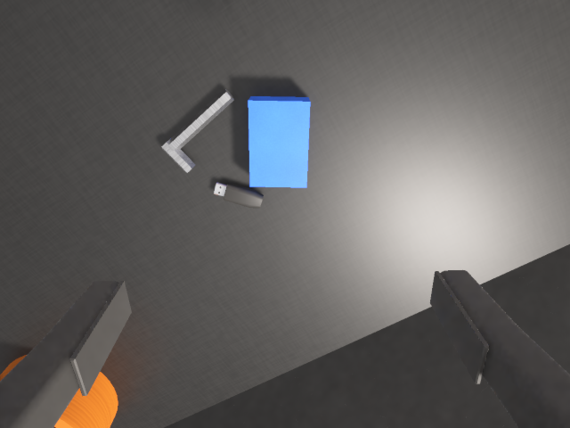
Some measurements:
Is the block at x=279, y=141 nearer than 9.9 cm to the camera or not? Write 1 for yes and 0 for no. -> 0
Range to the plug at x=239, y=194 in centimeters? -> The camera is 24.3 cm from the plug at x=239, y=194.
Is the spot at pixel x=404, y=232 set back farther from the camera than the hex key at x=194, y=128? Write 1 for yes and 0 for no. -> 1
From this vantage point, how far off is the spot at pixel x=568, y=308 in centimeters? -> Its depth is about 61.0 cm.
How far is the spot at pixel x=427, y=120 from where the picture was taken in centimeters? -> Somewhere near 23.2 cm.
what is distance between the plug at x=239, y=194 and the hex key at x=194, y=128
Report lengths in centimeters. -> I get 4.7 cm.
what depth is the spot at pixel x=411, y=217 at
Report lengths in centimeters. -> I'd say 25.8 cm.
